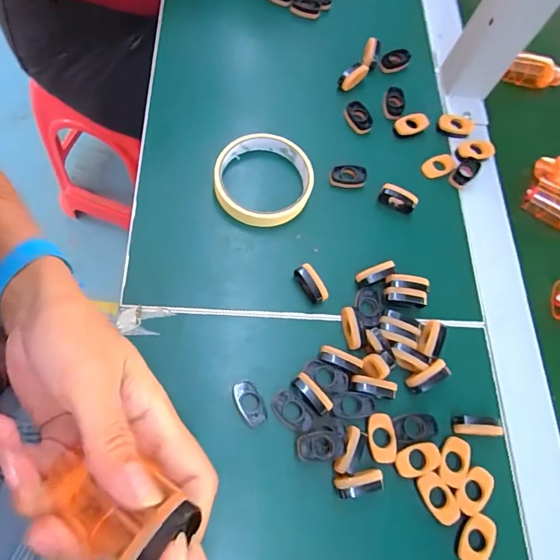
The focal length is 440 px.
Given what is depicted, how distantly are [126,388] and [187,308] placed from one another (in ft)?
0.531

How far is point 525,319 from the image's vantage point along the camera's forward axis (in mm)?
383

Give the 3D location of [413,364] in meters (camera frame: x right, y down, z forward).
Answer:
(0.097, 0.062, 0.345)

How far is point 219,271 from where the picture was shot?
363 mm

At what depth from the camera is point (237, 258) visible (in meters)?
0.368

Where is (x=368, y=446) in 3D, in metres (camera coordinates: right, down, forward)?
(0.060, 0.117, 0.325)

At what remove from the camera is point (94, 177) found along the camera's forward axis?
3.982 ft

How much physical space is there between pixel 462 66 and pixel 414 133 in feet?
0.326

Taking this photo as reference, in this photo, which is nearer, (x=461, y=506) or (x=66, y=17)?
(x=461, y=506)

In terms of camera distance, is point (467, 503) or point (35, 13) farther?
point (35, 13)

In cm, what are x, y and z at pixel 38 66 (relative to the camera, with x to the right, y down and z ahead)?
(-36.6, -32.2, 60.6)

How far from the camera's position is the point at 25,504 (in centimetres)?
17.1

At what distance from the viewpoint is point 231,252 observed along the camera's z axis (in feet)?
1.211

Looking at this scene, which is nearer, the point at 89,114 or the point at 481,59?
the point at 481,59

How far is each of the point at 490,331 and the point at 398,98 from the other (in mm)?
237

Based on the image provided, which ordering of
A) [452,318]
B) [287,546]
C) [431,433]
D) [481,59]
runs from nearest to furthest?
[287,546] → [431,433] → [452,318] → [481,59]

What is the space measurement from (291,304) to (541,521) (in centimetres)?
23.7

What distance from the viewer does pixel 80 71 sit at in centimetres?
60.4

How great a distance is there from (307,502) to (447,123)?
363 millimetres

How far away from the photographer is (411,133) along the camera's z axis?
0.436 metres

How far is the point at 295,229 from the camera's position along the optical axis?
38.4cm

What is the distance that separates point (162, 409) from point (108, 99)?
1.927ft

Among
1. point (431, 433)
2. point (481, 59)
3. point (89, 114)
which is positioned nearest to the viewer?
point (431, 433)
